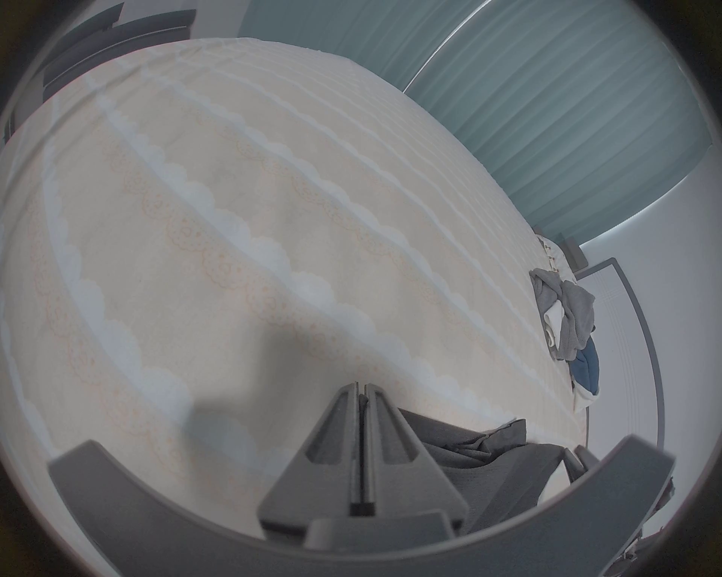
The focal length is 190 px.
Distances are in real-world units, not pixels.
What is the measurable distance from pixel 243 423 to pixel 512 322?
0.964ft

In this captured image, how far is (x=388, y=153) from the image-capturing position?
213mm

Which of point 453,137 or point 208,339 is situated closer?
point 208,339

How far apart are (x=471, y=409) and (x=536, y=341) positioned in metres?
0.25

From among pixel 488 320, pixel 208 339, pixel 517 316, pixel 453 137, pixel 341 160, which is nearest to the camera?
pixel 208 339

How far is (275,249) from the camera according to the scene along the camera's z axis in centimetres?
9.6

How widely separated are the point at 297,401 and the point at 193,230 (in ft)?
0.31

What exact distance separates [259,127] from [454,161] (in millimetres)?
471

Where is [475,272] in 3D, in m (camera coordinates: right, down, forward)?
(0.131, -0.019, 0.201)

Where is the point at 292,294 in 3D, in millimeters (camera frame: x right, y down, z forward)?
(-33, 3, 92)

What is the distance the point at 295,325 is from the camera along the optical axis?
0.09 m

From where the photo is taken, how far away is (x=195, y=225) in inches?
3.04

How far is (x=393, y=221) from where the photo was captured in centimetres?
15.5

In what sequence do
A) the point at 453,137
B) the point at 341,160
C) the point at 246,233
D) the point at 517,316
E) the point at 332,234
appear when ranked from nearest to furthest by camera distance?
the point at 246,233 → the point at 332,234 → the point at 341,160 → the point at 517,316 → the point at 453,137

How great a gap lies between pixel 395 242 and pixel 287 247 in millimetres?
81

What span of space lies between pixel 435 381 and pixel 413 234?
4.66 inches

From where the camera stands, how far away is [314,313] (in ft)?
0.31

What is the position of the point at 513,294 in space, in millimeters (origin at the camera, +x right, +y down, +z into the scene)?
(241, 8, 255)

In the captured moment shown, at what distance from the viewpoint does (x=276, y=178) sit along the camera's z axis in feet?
0.37

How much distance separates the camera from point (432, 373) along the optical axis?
11.6 centimetres

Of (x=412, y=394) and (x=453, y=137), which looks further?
(x=453, y=137)

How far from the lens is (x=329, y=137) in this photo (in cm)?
16.3

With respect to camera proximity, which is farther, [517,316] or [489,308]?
[517,316]
